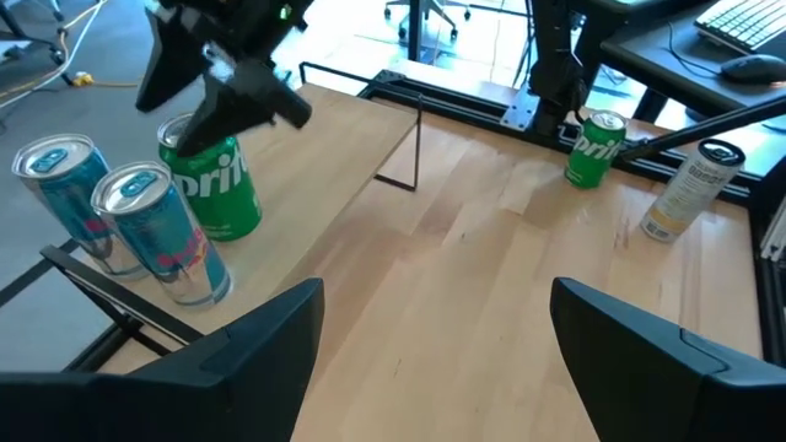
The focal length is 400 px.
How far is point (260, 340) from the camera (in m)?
0.070
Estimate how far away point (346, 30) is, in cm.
292.9
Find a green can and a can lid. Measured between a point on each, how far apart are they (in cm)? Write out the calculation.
Green can: at (602, 136), depth ~ 59.6 cm
Can lid: at (55, 152), depth ~ 29.8 cm
Difference in the image plane ~ 57.4 cm
Depth difference = 59.6 - 29.8 = 29.8 cm
Straight-line distance = sqrt(difference in the image plane**2 + depth difference**2) = sqrt(57.4**2 + 29.8**2) = 64.7 cm
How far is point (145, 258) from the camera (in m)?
0.299
